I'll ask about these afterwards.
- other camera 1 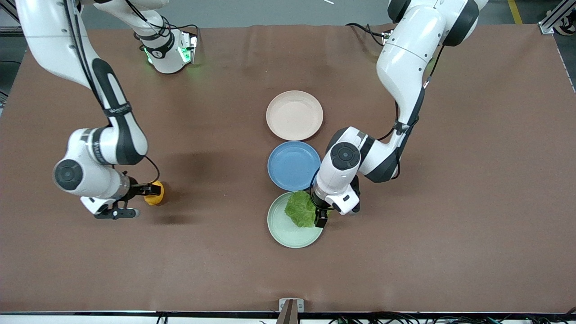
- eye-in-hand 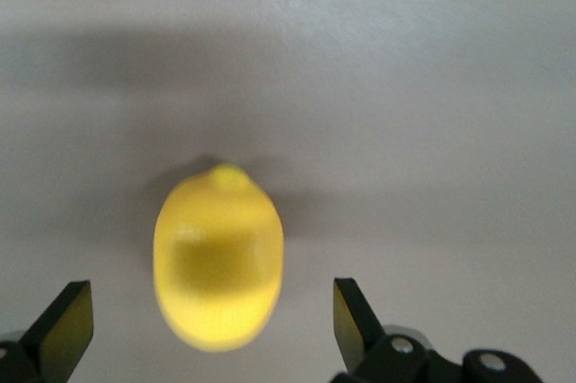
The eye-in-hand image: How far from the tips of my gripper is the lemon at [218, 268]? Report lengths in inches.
About 0.7 inches

